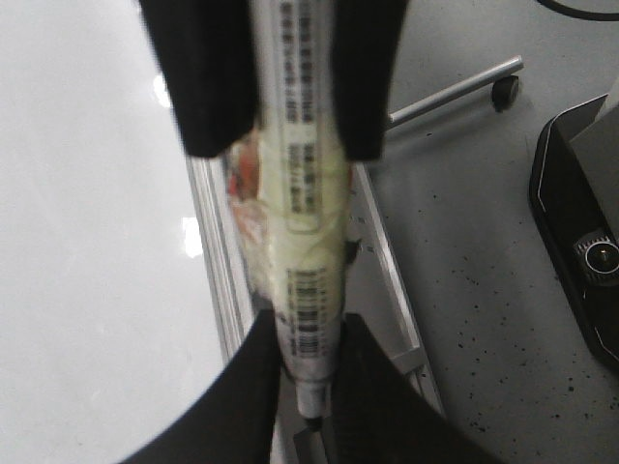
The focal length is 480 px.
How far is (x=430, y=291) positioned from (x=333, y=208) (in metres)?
0.982

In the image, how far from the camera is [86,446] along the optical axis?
19.2cm

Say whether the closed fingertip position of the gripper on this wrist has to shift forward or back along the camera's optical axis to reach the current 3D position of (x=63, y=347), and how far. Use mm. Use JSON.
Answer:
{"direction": "forward", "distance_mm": 85}

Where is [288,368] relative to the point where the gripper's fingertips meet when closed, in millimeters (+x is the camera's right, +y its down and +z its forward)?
(-4, 2, -10)

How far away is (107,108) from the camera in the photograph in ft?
0.807

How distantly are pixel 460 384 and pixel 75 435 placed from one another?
35.48 inches

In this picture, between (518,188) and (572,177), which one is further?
(518,188)

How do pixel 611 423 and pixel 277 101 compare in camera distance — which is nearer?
pixel 277 101

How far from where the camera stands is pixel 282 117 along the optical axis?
72 millimetres

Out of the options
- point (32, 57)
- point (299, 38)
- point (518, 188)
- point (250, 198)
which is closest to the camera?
point (299, 38)

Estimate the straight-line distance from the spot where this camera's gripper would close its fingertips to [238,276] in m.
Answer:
0.118

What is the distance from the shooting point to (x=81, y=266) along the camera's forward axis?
215 mm

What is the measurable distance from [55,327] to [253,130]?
0.170 meters

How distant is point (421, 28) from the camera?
1.134 m

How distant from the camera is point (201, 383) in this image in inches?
8.35

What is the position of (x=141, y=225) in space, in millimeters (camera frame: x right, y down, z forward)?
(-81, 6, 229)

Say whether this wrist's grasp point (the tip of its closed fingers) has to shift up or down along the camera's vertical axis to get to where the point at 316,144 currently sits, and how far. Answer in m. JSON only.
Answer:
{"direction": "up", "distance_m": 0.044}

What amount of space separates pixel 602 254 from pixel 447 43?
0.589 meters

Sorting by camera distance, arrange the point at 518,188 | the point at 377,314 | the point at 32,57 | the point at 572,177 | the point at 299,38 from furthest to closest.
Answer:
the point at 518,188
the point at 572,177
the point at 377,314
the point at 32,57
the point at 299,38

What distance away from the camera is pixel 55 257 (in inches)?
8.41

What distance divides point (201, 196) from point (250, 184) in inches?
6.21

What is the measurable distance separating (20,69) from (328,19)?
23.4 centimetres

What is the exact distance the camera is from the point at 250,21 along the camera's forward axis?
66 millimetres

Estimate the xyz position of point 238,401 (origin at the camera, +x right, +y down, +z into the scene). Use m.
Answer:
(-0.011, 0.030, 0.075)

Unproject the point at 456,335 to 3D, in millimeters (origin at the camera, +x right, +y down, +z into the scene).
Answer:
(298, 252, 979)

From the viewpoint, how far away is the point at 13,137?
0.227 metres
